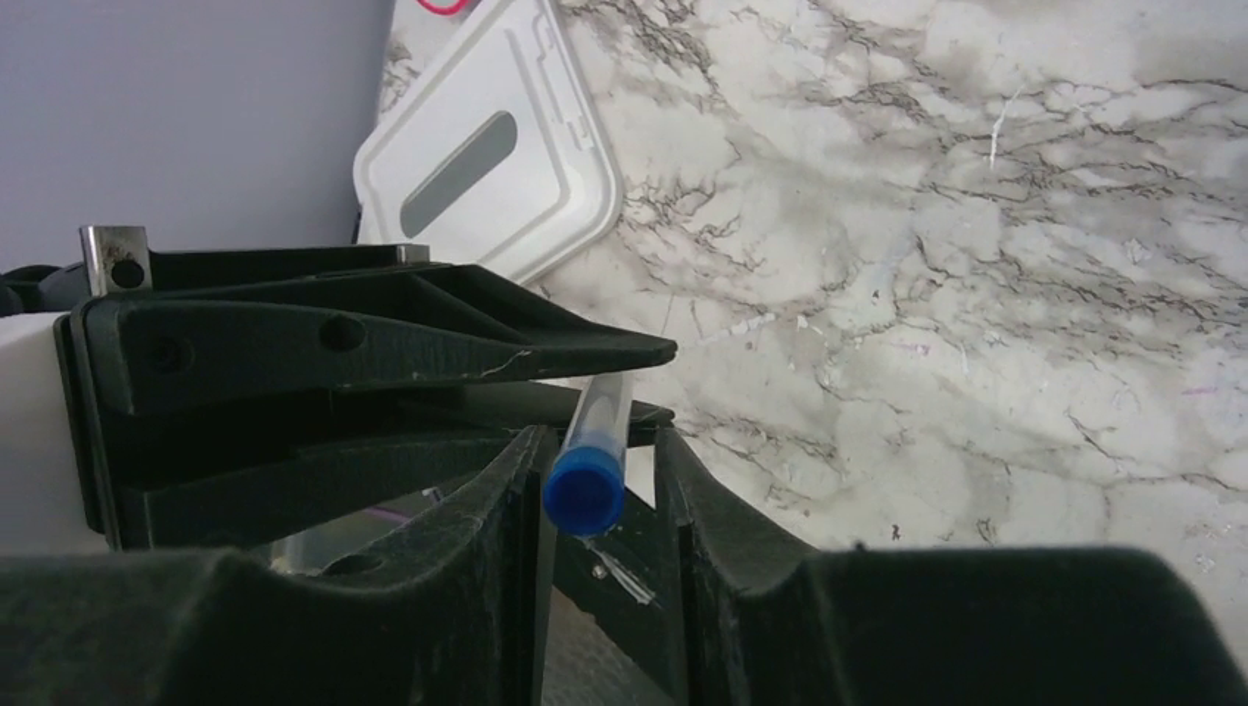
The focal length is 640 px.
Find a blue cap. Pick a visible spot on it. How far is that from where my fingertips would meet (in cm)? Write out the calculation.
Where the fingertips would meet: pixel (605, 438), depth ≈ 14.9 cm
Blue cap: pixel (583, 493), depth ≈ 10.6 cm
Forward = object depth − fingertip depth = 10.6 − 14.9 = -4.3 cm
Right of the fingertips ≈ -0.2 cm
Down from the fingertips ≈ 0.4 cm
Total distance = √(forward² + right² + down²) = √((-4.3)² + (-0.2)² + 0.4²) = 4.3 cm
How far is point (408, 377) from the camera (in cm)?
15.0
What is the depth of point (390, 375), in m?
0.149
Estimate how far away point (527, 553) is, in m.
0.101
